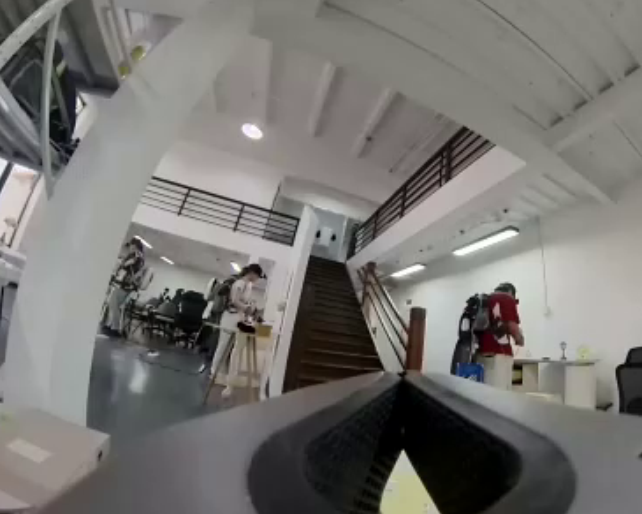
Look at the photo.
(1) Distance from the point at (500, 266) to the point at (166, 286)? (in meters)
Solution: 8.44 meters
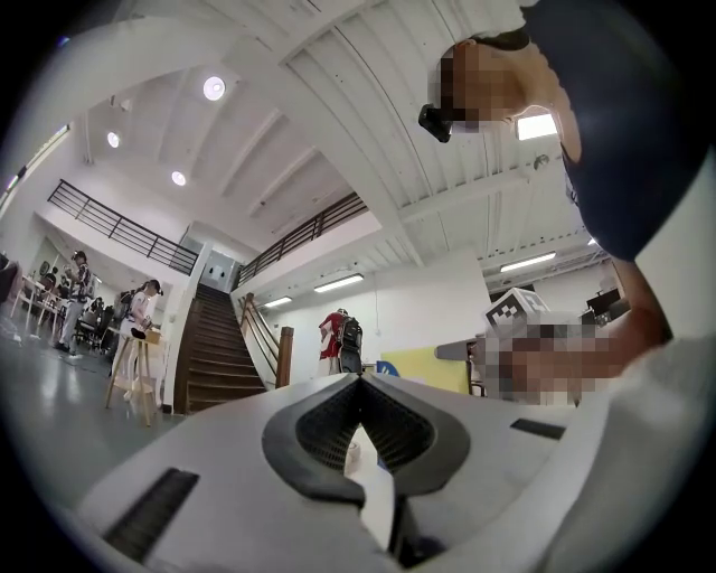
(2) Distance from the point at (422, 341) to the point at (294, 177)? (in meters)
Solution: 6.27 meters
